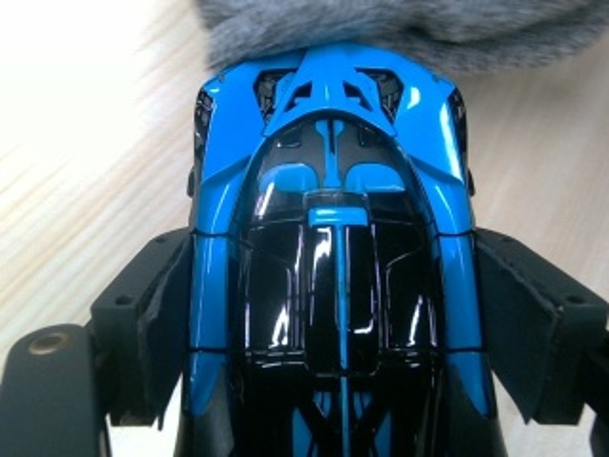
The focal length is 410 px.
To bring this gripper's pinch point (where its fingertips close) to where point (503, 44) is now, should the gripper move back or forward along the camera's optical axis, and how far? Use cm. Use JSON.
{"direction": "forward", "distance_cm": 3.7}

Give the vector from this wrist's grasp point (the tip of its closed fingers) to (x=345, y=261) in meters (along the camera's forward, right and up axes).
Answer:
(-0.034, 0.002, 0.000)

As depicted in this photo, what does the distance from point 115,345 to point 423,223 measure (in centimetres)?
6.0

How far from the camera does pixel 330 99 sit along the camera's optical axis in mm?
90

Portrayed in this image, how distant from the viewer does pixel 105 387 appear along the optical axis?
0.061 metres

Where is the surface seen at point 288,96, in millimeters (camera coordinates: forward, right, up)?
(91, -4, 29)

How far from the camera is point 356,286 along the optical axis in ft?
0.258

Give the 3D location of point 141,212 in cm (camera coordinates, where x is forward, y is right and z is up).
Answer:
(16.6, -6.7, 0.7)

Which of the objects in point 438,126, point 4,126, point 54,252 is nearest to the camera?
point 438,126

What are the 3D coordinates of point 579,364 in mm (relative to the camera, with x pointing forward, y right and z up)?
(64, 42, -21)

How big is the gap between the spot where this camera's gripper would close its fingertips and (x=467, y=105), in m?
0.127

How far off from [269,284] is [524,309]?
45 mm

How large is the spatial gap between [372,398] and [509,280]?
0.107 ft

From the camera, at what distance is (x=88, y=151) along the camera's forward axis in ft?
0.581

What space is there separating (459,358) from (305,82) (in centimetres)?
6.6

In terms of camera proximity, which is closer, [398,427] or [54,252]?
[398,427]

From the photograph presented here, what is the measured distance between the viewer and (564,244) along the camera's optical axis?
0.168m

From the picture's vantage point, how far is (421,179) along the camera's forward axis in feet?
0.283

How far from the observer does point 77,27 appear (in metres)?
0.209

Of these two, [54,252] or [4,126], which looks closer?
[54,252]

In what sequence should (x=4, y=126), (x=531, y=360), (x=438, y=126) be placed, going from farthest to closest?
(x=4, y=126) > (x=438, y=126) > (x=531, y=360)

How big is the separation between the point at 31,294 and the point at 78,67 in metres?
0.115

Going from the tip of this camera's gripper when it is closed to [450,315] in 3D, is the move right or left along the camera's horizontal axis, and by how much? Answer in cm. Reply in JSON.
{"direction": "right", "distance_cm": 2.2}

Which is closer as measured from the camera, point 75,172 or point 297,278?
point 297,278

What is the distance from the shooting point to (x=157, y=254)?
0.078 metres

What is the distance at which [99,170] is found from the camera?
173mm
